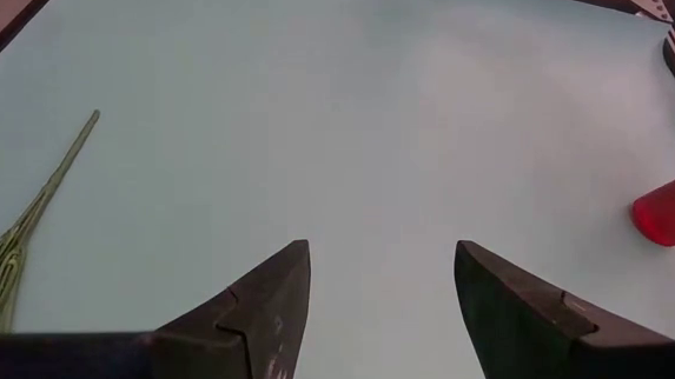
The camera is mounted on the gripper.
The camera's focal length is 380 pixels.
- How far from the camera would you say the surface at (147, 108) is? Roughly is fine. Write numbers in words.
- fourteen inches
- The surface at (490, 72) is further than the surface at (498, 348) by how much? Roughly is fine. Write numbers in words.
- fourteen inches
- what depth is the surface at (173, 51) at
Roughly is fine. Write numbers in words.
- fifteen inches
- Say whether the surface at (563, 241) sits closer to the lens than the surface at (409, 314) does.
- no
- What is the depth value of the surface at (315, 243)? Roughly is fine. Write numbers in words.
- twelve inches
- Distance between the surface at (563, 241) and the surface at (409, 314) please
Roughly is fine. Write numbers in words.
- six inches
